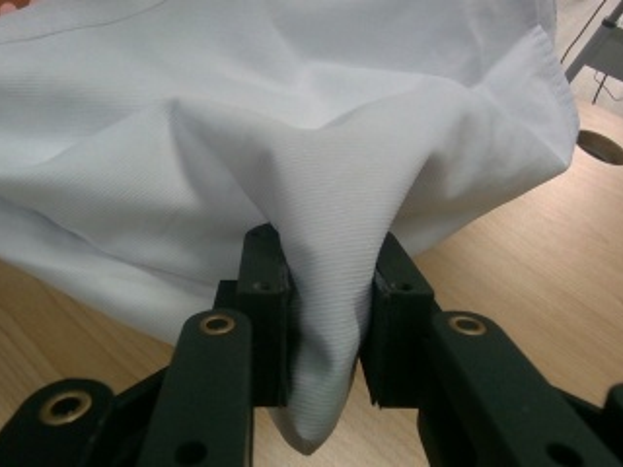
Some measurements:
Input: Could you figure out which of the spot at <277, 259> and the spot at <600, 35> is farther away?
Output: From the camera's viewpoint, the farther of the spot at <277, 259> and the spot at <600, 35> is the spot at <600, 35>.
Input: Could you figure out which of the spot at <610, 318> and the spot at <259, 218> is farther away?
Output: From the camera's viewpoint, the farther of the spot at <610, 318> and the spot at <259, 218> is the spot at <610, 318>.
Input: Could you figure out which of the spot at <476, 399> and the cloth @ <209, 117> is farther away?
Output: From the camera's viewpoint, the farther of the spot at <476, 399> and the cloth @ <209, 117> is the cloth @ <209, 117>.
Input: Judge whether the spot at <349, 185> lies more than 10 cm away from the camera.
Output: No.
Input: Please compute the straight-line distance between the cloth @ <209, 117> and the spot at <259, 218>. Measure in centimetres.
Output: Taking depth into account, the cloth @ <209, 117> and the spot at <259, 218> are 2.6 cm apart.
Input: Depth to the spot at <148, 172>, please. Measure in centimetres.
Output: From where the picture was taken, the spot at <148, 172> is about 9.5 cm away.
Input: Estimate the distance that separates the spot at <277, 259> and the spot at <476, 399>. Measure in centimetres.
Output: The real-world distance between the spot at <277, 259> and the spot at <476, 399> is approximately 4.3 cm.
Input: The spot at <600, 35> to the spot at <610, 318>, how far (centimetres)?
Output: A straight line from the spot at <600, 35> to the spot at <610, 318> would be 169.0 cm long.
